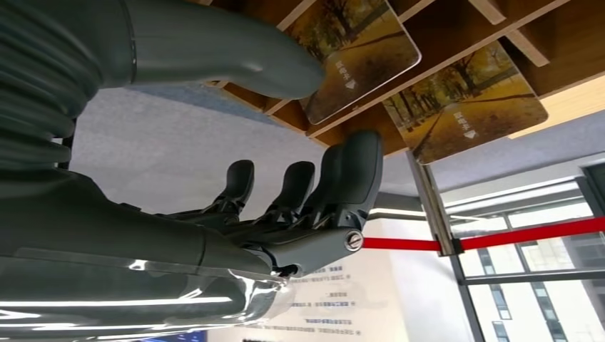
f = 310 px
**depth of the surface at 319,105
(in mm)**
136 millimeters

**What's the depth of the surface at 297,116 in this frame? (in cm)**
16.7 centimeters

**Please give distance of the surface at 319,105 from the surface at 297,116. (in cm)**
3.3 centimeters

